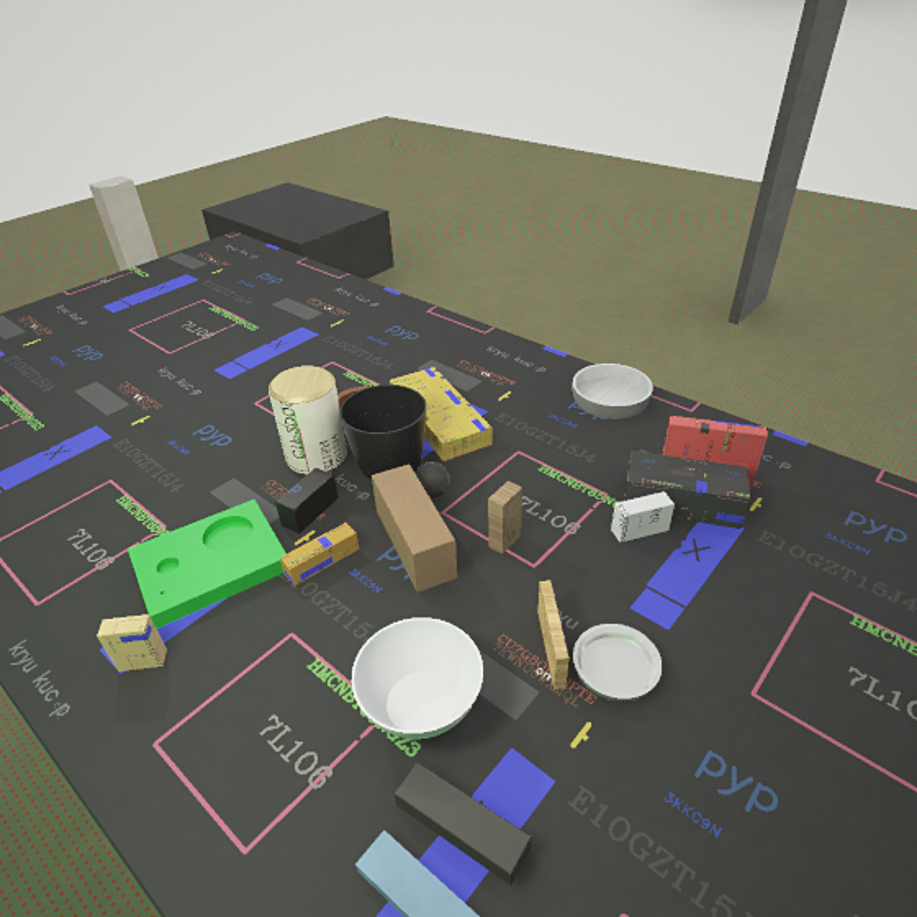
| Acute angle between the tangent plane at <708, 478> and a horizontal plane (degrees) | 0 |
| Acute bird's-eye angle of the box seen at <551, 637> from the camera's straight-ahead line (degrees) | 3 |
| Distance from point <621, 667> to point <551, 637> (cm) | 7.1 |
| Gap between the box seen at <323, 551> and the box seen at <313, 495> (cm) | 4.1 |
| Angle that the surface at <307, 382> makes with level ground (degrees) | 0 |
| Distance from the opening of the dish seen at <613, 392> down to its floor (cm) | 1.8 |
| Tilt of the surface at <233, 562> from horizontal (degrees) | 0 |
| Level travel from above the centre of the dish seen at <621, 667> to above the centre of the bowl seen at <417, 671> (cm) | 16.9 |
